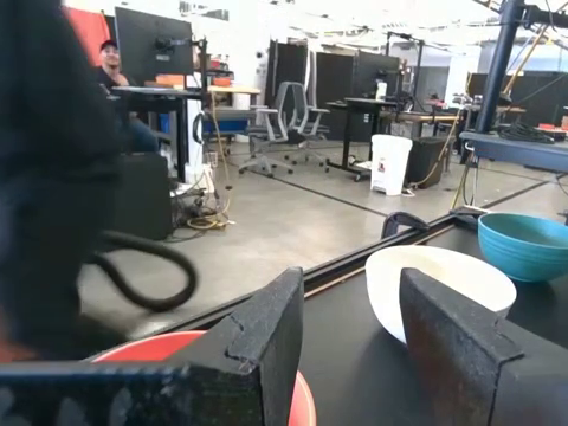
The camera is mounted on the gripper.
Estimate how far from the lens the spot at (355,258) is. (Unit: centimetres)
57 centimetres
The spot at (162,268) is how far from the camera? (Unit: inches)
108 inches
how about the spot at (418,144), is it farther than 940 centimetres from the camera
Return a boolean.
false
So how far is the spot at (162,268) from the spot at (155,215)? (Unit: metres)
0.54 metres
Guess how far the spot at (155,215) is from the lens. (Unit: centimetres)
310 centimetres
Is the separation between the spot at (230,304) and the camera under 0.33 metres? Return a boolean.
false
